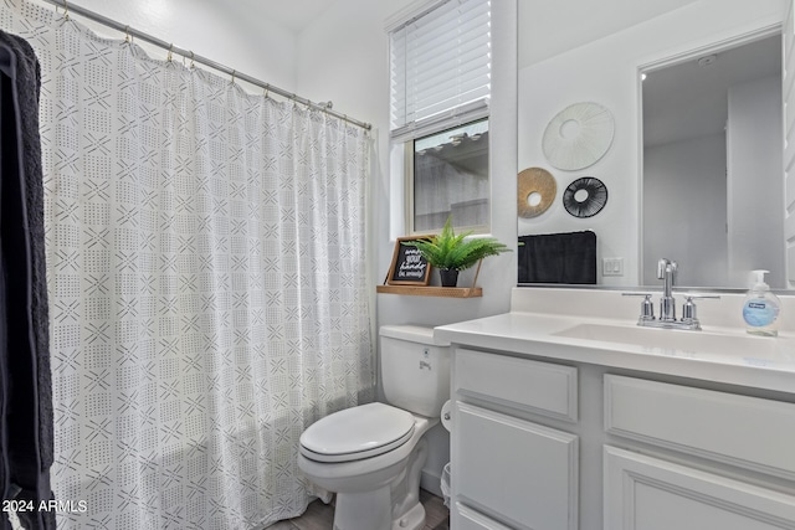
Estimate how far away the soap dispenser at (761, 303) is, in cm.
93.8
